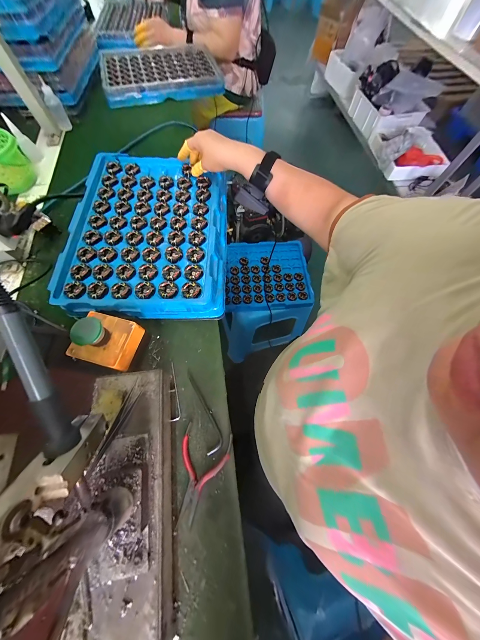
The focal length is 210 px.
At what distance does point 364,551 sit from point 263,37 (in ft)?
5.45

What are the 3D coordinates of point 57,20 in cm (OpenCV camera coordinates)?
(-48.5, -79.4, 56.4)

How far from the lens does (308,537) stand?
24.6 centimetres

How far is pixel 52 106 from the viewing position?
0.58 meters

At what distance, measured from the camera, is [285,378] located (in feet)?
1.01

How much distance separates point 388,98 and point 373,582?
2.02 meters

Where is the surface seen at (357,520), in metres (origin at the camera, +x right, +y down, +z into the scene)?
(0.114, 0.194, 0.206)

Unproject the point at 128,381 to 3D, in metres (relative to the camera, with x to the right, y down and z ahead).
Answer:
(-0.157, 0.087, 0.300)

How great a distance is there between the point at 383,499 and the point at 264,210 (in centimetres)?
45.8

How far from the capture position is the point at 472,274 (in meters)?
0.16

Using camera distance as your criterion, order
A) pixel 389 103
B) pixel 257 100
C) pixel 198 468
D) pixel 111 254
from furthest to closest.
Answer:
pixel 389 103 → pixel 257 100 → pixel 111 254 → pixel 198 468

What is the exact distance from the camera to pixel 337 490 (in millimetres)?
224

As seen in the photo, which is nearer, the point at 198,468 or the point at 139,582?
the point at 139,582

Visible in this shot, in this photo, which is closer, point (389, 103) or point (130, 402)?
point (130, 402)

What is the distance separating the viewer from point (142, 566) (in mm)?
222

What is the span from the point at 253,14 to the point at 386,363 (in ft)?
4.80

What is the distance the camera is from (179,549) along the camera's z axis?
0.27 meters

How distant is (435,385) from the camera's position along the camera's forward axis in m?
0.10

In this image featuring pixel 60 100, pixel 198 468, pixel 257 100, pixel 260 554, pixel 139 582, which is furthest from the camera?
pixel 257 100

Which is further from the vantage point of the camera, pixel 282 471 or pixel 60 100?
pixel 60 100

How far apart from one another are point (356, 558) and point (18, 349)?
1.098 feet

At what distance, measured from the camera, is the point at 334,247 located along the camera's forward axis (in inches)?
12.83
